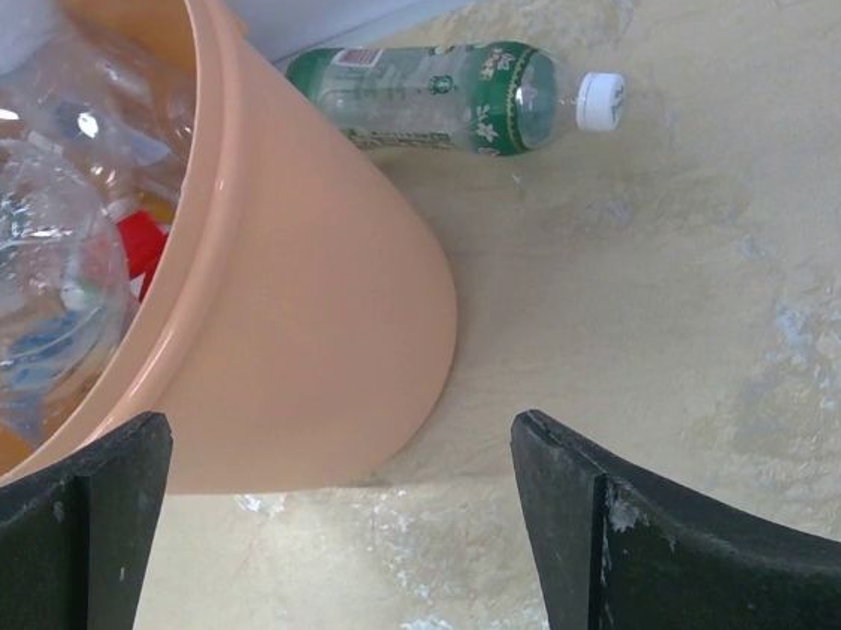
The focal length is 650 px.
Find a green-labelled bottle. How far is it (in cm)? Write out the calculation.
Location: (448, 93)
Endpoints: (451, 47), (451, 148)
Size in pixels = 148 - 47 = 101 px
Real size ~ 5.8 cm
Distance from the camera = focal length * real size / size in pixels = 650 * 5.8 / 101 = 37.3 cm
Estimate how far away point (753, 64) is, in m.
0.346
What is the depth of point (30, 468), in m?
0.199
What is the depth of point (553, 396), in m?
0.366
